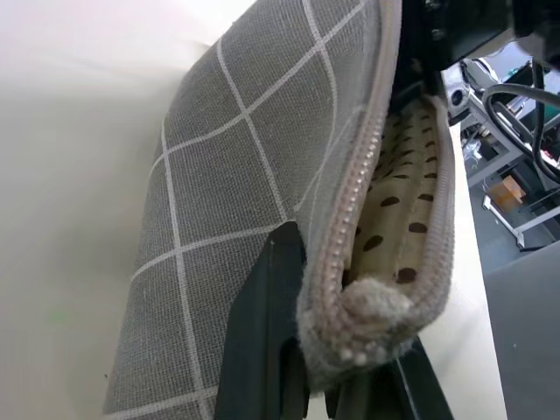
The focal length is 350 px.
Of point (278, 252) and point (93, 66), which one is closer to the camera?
point (278, 252)

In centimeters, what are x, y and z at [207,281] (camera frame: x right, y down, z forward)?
(-1.9, 1.9, 9.5)

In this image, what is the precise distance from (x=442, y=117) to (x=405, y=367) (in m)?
0.078

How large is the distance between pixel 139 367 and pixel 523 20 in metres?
0.166

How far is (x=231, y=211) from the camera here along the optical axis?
4.25 inches

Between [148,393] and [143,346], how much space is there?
0.012 meters

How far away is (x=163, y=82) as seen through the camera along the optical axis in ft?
0.635

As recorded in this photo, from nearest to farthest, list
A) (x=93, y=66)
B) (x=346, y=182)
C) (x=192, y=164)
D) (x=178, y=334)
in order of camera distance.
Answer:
(x=346, y=182) → (x=178, y=334) → (x=192, y=164) → (x=93, y=66)

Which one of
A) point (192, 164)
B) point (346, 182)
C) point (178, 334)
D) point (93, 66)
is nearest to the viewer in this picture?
point (346, 182)

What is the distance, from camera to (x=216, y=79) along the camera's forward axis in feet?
0.427

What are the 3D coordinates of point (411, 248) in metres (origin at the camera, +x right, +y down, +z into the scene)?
(0.025, 0.007, 0.064)

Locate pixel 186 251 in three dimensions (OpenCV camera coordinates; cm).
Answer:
(-2.7, 1.2, 10.3)

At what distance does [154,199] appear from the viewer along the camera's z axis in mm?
126

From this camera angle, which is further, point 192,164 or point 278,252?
point 192,164

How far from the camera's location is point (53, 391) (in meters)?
0.093

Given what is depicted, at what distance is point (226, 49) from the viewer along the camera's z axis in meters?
0.132

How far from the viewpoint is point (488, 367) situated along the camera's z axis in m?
0.231

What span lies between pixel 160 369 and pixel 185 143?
0.078m

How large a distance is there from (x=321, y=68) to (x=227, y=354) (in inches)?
3.29

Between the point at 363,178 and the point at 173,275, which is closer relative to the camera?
the point at 363,178

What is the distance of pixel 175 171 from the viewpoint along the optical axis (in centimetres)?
12.5

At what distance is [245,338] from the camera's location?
2.42 inches

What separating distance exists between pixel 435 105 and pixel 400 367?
0.289 ft
